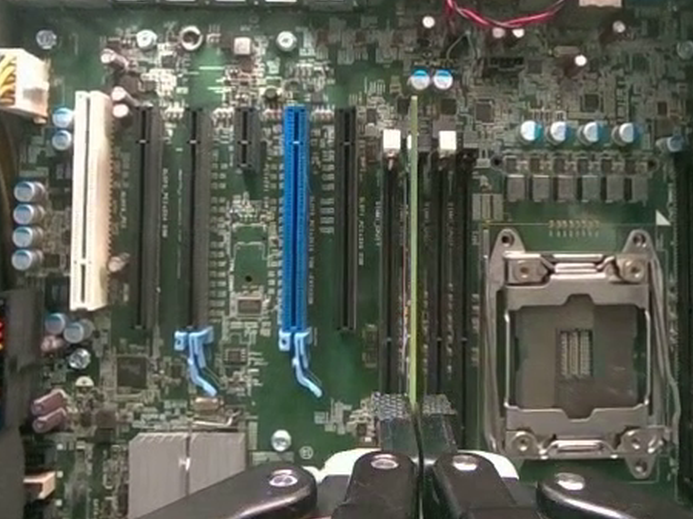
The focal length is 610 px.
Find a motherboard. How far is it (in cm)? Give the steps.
Position in the image: (293, 217)
Opposite edges: (21, 281), (680, 231)
Span in the image = √((680 - 21)² + (281 - 231)²) = 661 px
Physical span ≈ 27.7 cm
Depth = focal length · physical span / span in the image = 610 · 27.7 / 661 = 25.6 cm
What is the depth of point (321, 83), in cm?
25.6
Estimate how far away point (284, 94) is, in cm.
25.5
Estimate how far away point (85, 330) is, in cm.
24.2
